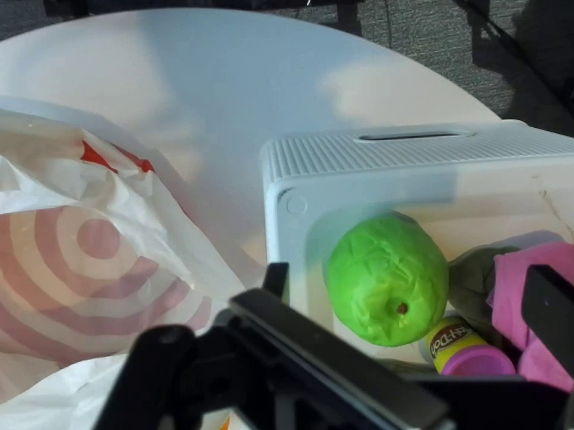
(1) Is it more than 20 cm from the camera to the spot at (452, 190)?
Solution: Yes
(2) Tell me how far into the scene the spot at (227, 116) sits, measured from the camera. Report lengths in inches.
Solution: Approx. 17.0 in
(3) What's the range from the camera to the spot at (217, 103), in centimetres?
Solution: Approx. 42.8 cm
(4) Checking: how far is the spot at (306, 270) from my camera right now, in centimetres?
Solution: Approx. 30.7 cm
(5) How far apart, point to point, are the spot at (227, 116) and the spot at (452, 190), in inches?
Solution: Approx. 9.2 in
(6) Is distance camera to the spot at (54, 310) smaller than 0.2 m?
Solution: No
